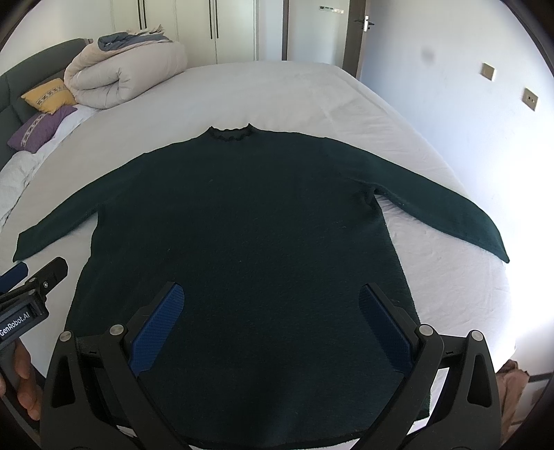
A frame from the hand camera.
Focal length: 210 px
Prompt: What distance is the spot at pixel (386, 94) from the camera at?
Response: 53.7 in.

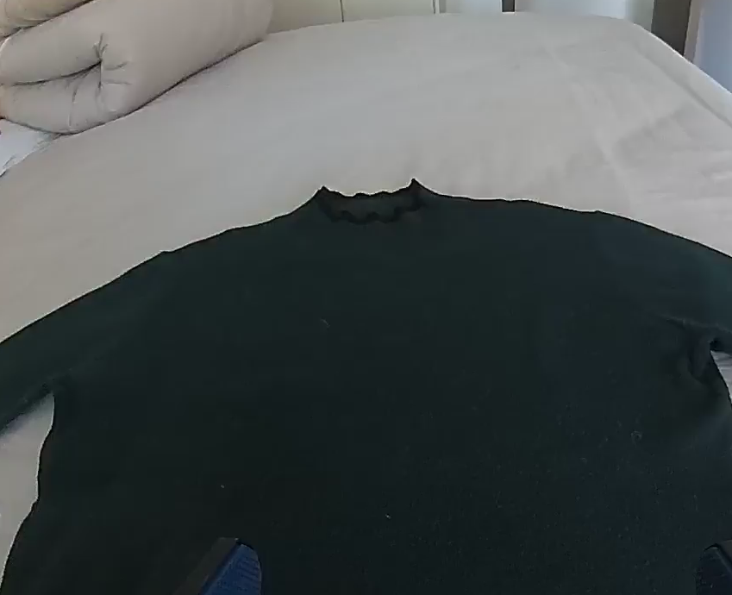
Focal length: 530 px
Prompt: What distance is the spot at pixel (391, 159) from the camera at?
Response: 24.1 in.

